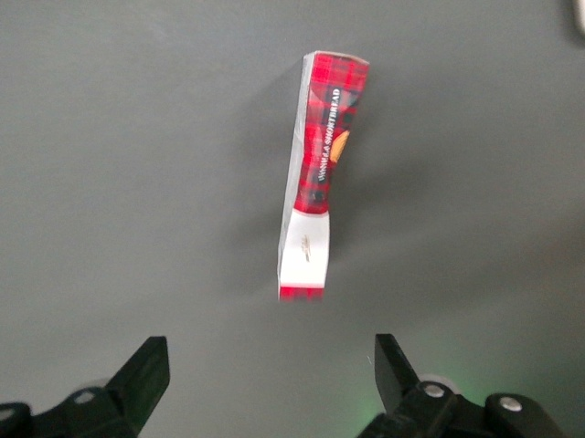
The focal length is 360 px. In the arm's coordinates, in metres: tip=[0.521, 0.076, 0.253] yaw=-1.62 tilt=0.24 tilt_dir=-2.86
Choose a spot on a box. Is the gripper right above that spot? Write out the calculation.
Box: pixel (317, 178)
Spot straight below the gripper: (264, 189)
Gap right in the image: about 0.042 m
Gap up in the image: about 0.036 m
Image right, in the arm's axes = (cos(yaw), sin(yaw)) = (cos(-1.62), sin(-1.62)) = (-0.049, -0.999)
Image up, in the arm's axes = (-sin(yaw), cos(yaw)) = (0.999, -0.049)
Move = gap right * image right + gap up * image up = 0.042 * (-0.049, -0.999) + 0.036 * (0.999, -0.049) = (0.034, -0.044) m
Target = tip + move = (0.521, 0.076) + (0.034, -0.044) = (0.555, 0.032) m
Distance to move = sqrt(0.034^2 + (-0.044)^2) = 0.056 m
Lined up (within 0.02 m)? 0.056 >= 0.02, so no
